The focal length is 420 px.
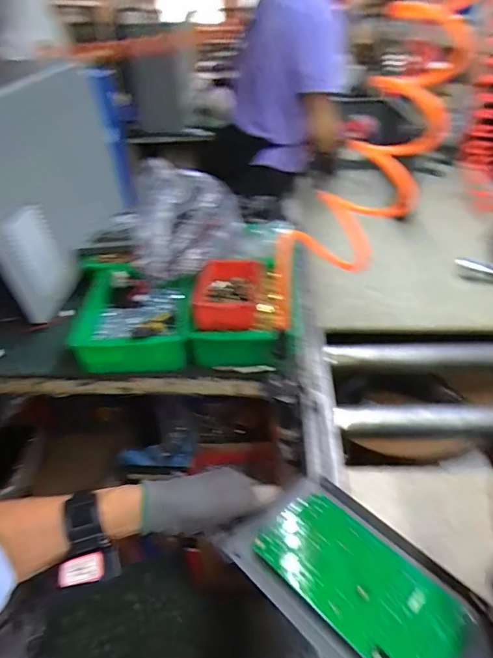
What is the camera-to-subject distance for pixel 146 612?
110.3 cm

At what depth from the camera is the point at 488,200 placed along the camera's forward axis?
3.802 feet

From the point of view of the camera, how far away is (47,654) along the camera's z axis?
1029 millimetres

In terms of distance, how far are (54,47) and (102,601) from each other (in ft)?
5.018

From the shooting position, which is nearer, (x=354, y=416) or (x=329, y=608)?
(x=329, y=608)

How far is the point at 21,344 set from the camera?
786mm

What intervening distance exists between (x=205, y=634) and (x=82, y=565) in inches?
33.56

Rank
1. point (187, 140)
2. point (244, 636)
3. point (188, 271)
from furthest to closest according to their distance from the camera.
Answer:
point (187, 140), point (244, 636), point (188, 271)

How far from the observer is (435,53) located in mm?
2128

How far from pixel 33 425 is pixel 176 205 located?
2.260 feet

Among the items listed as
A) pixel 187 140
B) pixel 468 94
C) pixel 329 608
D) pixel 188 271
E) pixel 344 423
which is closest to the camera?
pixel 329 608

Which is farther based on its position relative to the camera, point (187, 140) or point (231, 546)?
point (187, 140)

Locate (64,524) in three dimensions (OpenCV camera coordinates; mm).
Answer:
(-178, 191, 414)

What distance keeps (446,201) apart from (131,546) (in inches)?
50.18

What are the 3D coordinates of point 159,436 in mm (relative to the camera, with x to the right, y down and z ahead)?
(-221, 274, 1077)

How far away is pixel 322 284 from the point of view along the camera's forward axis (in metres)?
0.912

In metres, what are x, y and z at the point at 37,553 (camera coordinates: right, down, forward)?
(-0.203, 0.218, 0.411)

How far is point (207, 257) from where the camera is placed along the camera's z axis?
781 mm

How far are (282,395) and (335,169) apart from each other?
1.076 metres

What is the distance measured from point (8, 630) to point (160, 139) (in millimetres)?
1658

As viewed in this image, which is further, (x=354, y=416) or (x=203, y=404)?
(x=203, y=404)

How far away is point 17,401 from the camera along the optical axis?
101.3cm

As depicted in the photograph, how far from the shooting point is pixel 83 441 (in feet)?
3.454
